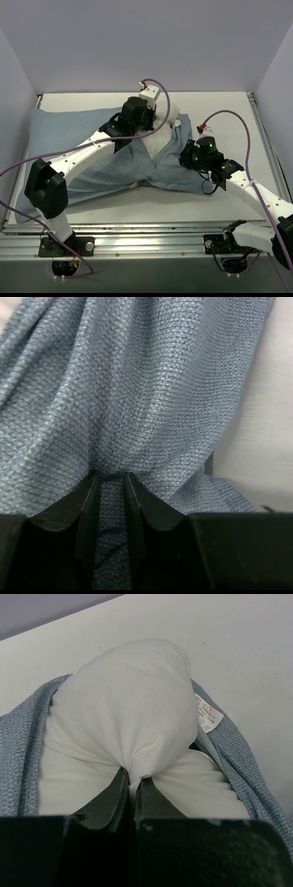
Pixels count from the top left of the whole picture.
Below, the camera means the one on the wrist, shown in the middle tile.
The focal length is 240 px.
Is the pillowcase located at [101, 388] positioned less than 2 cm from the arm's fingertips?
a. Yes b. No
b.
